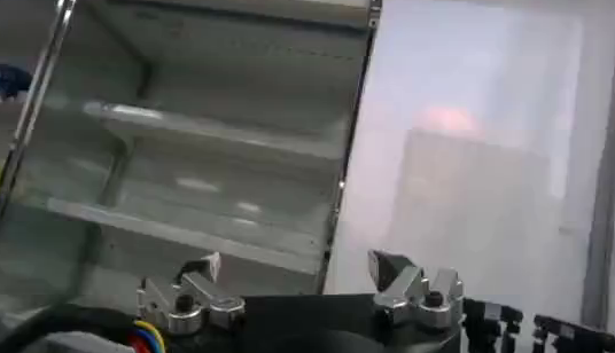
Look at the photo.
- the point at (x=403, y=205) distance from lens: 166 centimetres
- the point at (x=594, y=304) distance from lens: 158 centimetres
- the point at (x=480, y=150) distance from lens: 170 centimetres
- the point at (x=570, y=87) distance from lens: 173 centimetres
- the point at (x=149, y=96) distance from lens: 165 centimetres
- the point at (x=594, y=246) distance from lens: 162 centimetres
